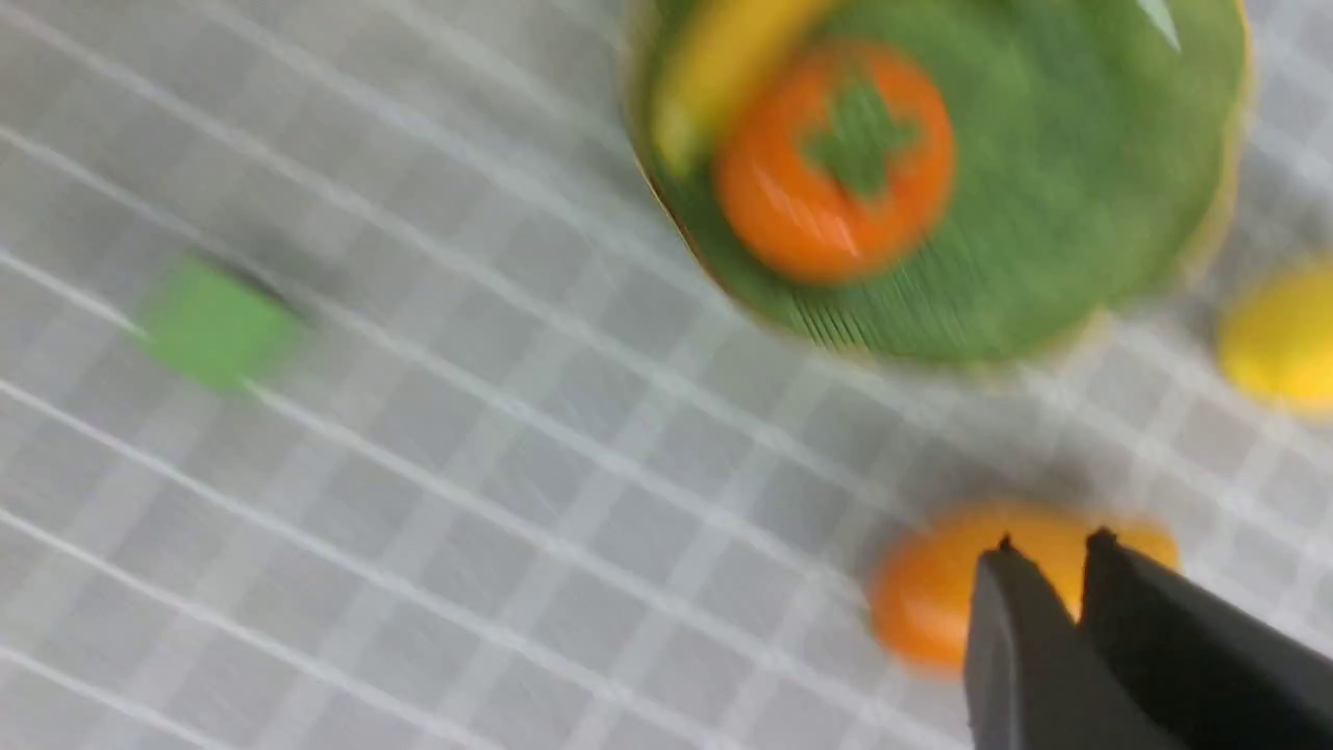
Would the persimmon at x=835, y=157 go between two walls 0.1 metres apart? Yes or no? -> Yes
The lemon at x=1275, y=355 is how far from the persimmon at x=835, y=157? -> Roughly 0.193 metres
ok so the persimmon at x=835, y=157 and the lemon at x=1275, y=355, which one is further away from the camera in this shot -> The lemon
